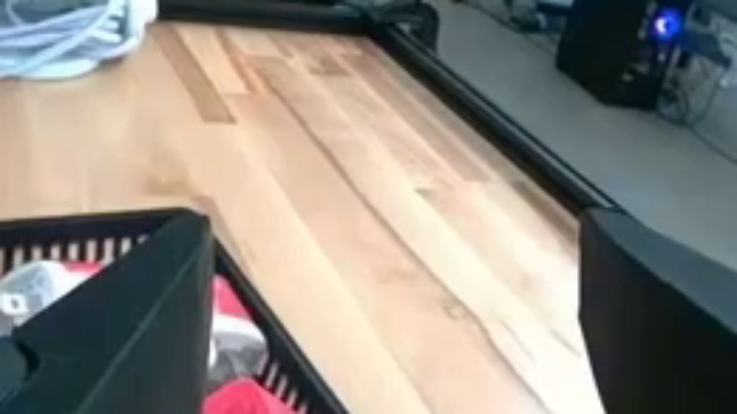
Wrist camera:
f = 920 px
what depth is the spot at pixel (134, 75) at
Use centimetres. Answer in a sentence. Relative to the camera, the spot at pixel (134, 75) sits at a depth of 63.5 centimetres.
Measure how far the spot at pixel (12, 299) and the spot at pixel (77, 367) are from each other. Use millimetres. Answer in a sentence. The 3D distance between the spot at pixel (12, 299) and the spot at pixel (77, 367) comes to 245 millimetres.
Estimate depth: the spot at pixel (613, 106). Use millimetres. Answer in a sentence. The camera sees the spot at pixel (613, 106) at a depth of 3398 millimetres.
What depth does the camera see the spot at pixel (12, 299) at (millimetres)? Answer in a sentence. From the viewpoint of this photo, the spot at pixel (12, 299) is 297 millimetres away.
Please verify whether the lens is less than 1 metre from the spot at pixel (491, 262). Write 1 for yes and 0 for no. 1
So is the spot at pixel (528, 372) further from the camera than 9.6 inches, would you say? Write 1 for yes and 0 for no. 1
